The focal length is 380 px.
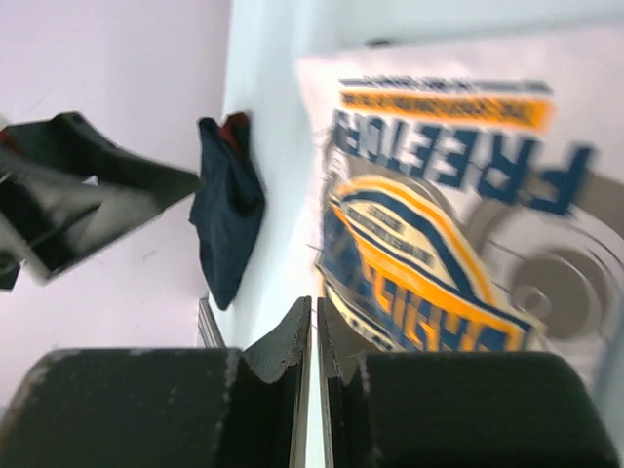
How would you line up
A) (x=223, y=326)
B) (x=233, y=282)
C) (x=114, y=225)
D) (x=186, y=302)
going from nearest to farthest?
1. (x=114, y=225)
2. (x=233, y=282)
3. (x=223, y=326)
4. (x=186, y=302)

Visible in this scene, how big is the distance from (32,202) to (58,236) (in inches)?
0.98

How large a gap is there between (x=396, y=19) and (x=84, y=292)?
816 millimetres

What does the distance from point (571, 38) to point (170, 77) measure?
694mm

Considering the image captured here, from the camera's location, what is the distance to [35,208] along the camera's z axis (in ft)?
0.77

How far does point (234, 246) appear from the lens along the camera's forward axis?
1.758 feet

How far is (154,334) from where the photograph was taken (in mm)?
928

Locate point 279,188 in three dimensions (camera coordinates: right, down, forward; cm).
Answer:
(-4.4, -5.7, 44.9)

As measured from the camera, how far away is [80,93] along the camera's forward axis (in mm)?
642

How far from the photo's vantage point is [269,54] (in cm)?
46.8

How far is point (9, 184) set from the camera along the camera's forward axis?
0.744 feet

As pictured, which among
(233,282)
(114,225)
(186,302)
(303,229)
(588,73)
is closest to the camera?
(588,73)

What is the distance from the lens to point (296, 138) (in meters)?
0.40

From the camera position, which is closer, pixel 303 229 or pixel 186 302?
pixel 303 229

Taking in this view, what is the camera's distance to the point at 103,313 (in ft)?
2.77

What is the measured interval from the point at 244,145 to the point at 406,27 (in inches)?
13.13

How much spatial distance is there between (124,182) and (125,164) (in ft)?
0.04

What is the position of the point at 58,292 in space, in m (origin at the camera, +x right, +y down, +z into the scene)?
(-0.533, 0.116, 0.780)

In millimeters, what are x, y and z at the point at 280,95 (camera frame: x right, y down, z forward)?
(-42, -163, 439)

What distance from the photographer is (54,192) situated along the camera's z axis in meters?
0.23

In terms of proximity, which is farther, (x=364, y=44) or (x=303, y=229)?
(x=303, y=229)

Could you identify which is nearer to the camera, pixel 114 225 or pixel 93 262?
pixel 114 225
